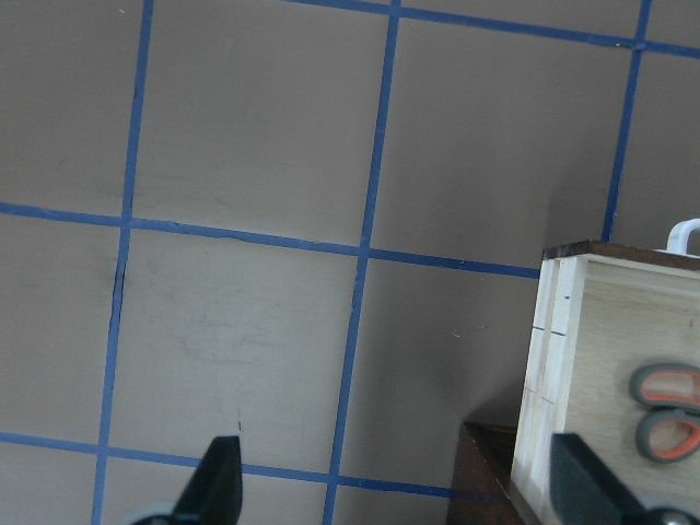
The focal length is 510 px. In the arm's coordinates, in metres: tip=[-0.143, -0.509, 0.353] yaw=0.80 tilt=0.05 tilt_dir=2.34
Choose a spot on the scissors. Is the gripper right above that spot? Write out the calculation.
Scissors: at (667, 387)
Spot straight below the gripper: (364, 300)
Error right in the image ≈ 0.238 m
Error up in the image ≈ -0.056 m
Image right, in the arm's axes = (cos(yaw), sin(yaw)) = (cos(0.80), sin(0.80)) = (0.697, 0.717)
Image up, in the arm's axes = (-sin(yaw), cos(yaw)) = (-0.717, 0.697)
Move = error right × image right + error up × image up = 0.238 × (0.697, 0.717) + (-0.056) × (-0.717, 0.697) = (0.206, 0.132) m
New position = tip + move = (-0.143, -0.509) + (0.206, 0.132) = (0.063, -0.377) m
Distance to move = √(0.206² + 0.132²) = 0.245 m
Lined up (within 0.02 m)? 0.245 ≥ 0.02, so no
